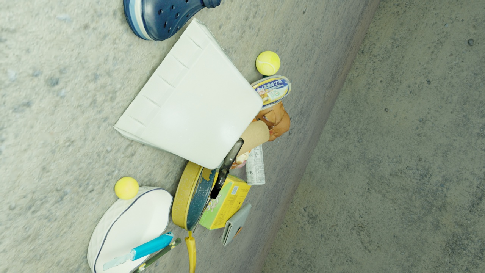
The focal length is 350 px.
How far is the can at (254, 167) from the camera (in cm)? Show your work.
Endpoints: (255, 147), (258, 185)
True span ≈ 12.0 cm
Span in the image = √((258 − 255)² + (185 − 147)²) = 38 px
Distance from the camera = focal length × true span ÷ span in the image = 350 × 12.0 ÷ 38 = 110.5 cm
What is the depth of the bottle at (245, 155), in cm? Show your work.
Endpoints: (256, 120), (235, 168)
True span ≈ 14.5 cm
Span in the image = √((256 − 235)² + (168 − 120)²) = 52 px
Distance from the camera = focal length × true span ÷ span in the image = 350 × 14.5 ÷ 52 = 97.6 cm
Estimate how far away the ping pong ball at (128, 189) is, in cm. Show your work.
Endpoints: (114, 188), (138, 188)
True span ≈ 4.3 cm
Span in the image = 138 − 114 = 24 px
Distance from the camera = focal length × true span ÷ span in the image = 350 × 4.3 ÷ 24 = 62.7 cm
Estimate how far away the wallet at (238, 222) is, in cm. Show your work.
Endpoints: (252, 206), (221, 239)
True span ≈ 14.8 cm
Span in the image = √((252 − 221)² + (239 − 206)²) = 45 px
Distance from the camera = focal length × true span ÷ span in the image = 350 × 14.8 ÷ 45 = 115.1 cm
